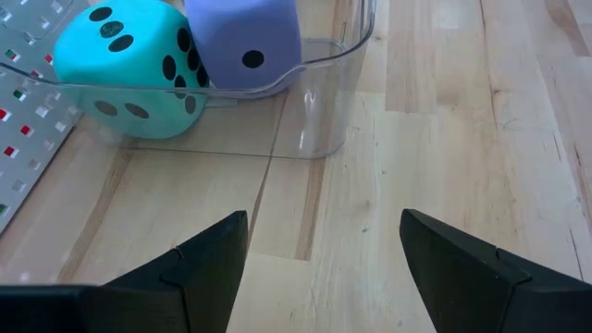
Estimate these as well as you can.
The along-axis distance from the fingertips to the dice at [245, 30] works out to 14.0 cm.
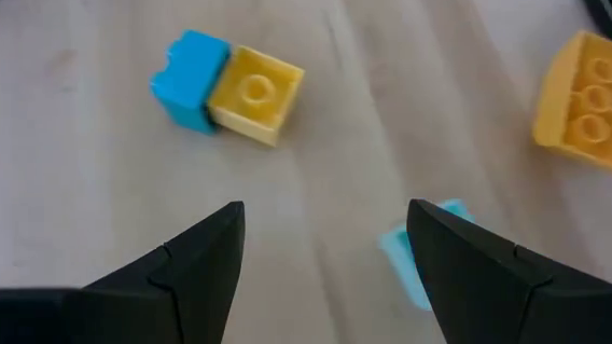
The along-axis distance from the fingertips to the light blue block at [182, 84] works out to 4.0 cm.
